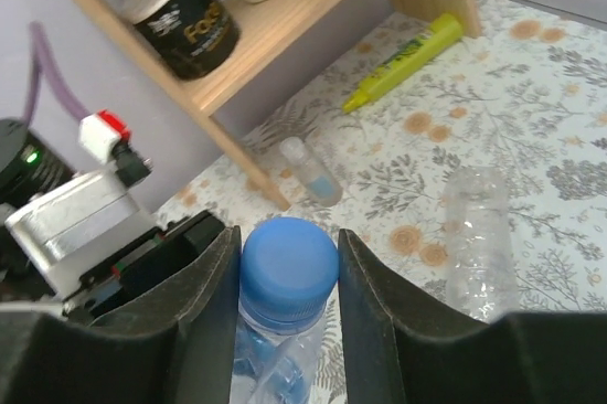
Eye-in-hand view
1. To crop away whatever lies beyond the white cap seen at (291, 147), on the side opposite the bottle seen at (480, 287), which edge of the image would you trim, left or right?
left
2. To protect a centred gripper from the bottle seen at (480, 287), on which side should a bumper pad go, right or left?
right
